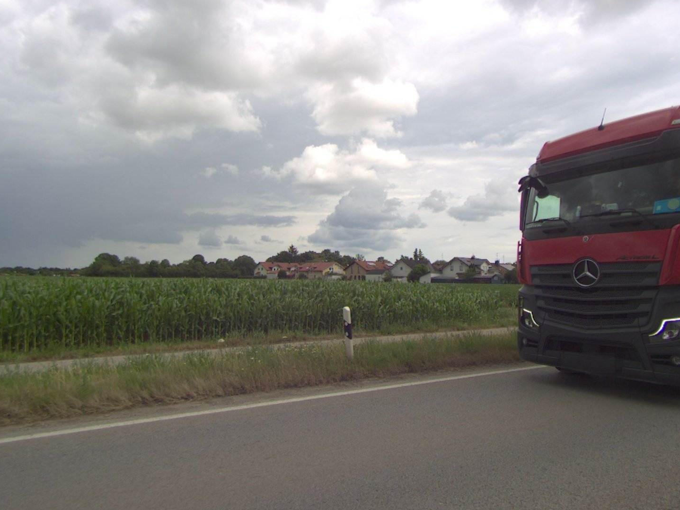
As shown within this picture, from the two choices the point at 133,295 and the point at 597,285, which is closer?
the point at 597,285

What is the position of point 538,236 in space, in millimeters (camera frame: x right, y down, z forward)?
(3209, -280, 7734)

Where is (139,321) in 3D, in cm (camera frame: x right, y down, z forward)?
(-523, 168, 1188)

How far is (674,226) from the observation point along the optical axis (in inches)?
240

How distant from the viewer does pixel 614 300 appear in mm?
6646

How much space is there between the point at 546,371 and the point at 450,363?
1.47 m

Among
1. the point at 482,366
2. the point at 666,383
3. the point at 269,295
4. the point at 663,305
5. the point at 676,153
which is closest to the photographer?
the point at 663,305

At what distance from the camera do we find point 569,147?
25.2ft

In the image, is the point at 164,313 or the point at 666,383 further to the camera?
the point at 164,313

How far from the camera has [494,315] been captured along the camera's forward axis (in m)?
18.5

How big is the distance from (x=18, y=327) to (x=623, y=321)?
474 inches

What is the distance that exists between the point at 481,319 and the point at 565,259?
10.7 metres

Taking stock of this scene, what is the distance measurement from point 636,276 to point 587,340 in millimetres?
1590

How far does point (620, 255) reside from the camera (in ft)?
21.4

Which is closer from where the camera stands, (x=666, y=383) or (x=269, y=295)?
(x=666, y=383)

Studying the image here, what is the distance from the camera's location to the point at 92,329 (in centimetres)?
1138

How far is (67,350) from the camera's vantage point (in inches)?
387

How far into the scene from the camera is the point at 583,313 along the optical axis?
7.01 metres

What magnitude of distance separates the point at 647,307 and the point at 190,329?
10346mm

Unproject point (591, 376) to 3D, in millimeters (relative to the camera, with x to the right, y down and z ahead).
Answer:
(3725, 1749, 7066)

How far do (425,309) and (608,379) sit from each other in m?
10.5

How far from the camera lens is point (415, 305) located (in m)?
18.1

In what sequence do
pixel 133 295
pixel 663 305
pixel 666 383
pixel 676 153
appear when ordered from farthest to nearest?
pixel 133 295 > pixel 666 383 > pixel 676 153 > pixel 663 305
